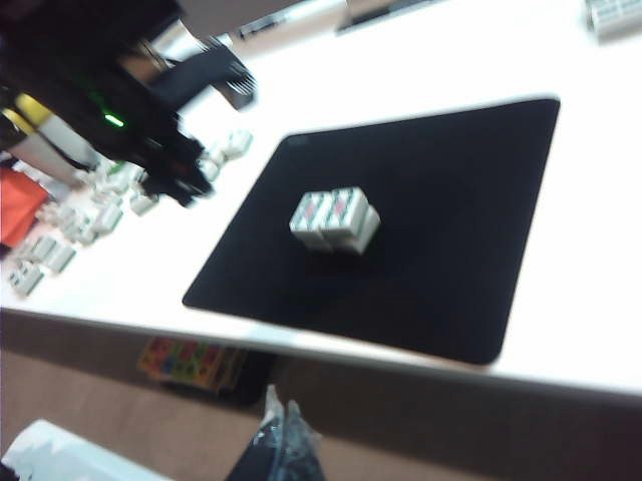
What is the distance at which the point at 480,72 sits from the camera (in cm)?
52.1

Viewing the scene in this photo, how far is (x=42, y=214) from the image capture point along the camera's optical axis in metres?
0.940

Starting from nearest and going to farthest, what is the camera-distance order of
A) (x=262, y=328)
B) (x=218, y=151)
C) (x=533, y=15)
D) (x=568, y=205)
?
(x=568, y=205) → (x=262, y=328) → (x=533, y=15) → (x=218, y=151)

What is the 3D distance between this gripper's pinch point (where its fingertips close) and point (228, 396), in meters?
1.355

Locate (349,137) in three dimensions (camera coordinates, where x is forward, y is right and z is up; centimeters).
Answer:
(56.9, 2.8, 12.7)

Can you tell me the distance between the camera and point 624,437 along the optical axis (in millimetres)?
874

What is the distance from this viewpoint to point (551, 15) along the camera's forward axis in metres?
0.521

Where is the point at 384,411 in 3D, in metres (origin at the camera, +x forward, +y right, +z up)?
(1.143, 0.145, -0.431)

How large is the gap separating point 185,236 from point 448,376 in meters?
0.418

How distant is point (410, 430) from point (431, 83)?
83.5 cm

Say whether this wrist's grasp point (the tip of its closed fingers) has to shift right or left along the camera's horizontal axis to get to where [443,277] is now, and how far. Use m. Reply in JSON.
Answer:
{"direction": "right", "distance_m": 0.105}

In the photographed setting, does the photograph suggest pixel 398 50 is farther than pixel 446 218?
Yes

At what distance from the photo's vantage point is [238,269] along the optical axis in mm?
520

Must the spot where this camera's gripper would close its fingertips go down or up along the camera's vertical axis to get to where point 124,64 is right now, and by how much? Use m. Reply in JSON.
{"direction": "up", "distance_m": 0.158}

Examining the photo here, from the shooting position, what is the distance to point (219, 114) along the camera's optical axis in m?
0.831

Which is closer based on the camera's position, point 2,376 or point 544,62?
point 544,62

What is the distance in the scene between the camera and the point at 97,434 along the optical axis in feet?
5.161

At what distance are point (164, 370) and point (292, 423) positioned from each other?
1.395 meters

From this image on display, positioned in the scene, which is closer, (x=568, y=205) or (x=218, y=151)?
(x=568, y=205)

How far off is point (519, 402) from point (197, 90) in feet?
3.164

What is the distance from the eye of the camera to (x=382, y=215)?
452mm

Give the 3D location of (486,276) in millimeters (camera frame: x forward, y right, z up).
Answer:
(356, 124, -29)

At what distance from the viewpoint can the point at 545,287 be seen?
0.329 metres

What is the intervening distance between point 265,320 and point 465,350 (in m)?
0.201

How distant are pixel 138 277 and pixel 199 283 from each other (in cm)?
13.3

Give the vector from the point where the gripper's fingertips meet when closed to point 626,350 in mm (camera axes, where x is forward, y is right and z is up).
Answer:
(184, 192, -31)

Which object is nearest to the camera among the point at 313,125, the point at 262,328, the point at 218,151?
the point at 262,328
